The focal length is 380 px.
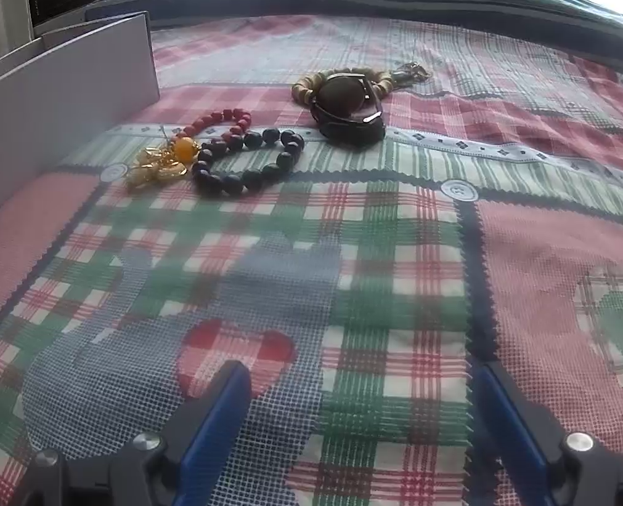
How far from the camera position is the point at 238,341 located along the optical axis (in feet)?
0.49

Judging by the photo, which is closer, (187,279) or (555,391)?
(555,391)

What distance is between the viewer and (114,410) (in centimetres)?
12.5

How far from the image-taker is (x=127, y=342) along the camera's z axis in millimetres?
150

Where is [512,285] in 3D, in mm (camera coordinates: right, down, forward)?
(95, 15, 161)

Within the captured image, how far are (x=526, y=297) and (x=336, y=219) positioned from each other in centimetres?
10.6

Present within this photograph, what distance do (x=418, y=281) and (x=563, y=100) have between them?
0.36 meters

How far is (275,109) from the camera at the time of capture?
31.5cm

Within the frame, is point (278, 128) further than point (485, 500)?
Yes

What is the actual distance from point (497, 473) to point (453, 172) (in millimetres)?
184

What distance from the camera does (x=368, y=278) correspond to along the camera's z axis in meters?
0.17

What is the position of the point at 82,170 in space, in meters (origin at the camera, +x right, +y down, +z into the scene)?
(-0.189, -0.067, 0.264)

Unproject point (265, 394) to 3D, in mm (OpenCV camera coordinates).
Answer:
(-18, 52, 132)

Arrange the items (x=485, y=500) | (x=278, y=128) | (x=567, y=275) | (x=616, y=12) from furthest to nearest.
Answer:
(x=616, y=12) → (x=278, y=128) → (x=567, y=275) → (x=485, y=500)

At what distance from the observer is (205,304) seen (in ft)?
0.54

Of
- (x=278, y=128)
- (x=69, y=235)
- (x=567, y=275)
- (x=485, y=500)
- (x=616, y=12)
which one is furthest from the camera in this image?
(x=616, y=12)

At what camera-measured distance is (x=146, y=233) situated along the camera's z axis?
206mm

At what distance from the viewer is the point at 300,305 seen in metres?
0.16

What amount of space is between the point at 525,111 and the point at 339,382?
0.32 metres

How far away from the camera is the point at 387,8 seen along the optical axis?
55.2 centimetres

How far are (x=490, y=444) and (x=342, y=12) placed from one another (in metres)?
0.68

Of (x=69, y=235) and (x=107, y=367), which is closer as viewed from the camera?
(x=107, y=367)

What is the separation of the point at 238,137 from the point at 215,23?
499 millimetres
